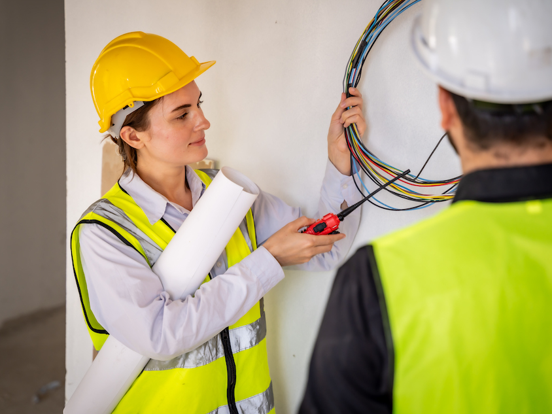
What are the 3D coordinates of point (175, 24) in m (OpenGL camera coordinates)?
(-0.43, 0.78, -1.84)

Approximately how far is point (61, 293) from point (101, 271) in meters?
3.51

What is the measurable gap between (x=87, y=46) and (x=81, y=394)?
1713mm

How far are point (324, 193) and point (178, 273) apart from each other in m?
0.53

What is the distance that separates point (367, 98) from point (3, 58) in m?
3.57

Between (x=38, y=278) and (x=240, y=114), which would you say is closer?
(x=240, y=114)

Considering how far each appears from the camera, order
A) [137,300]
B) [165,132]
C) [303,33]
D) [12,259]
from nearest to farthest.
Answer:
[137,300], [165,132], [303,33], [12,259]

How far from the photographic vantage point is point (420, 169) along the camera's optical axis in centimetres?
128

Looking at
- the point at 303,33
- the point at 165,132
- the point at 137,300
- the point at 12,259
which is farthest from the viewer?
the point at 12,259

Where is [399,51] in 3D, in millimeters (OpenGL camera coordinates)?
(371, 466, -1276)

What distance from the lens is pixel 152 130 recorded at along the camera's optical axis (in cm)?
127

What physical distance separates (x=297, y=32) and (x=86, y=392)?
131cm

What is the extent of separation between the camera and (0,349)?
11.8ft

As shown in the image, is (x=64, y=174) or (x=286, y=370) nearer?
(x=286, y=370)

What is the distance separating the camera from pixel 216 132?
5.94ft

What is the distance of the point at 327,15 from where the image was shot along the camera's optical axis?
1.41 meters

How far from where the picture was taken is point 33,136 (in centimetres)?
379

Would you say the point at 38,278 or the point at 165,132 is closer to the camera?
the point at 165,132

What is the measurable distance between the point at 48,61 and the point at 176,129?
3.27 metres

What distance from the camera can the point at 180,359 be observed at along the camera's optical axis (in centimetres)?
118

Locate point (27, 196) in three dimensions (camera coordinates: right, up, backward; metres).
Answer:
(-2.22, 0.09, -3.84)

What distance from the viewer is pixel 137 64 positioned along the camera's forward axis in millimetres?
1226

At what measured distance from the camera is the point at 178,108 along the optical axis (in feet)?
4.14
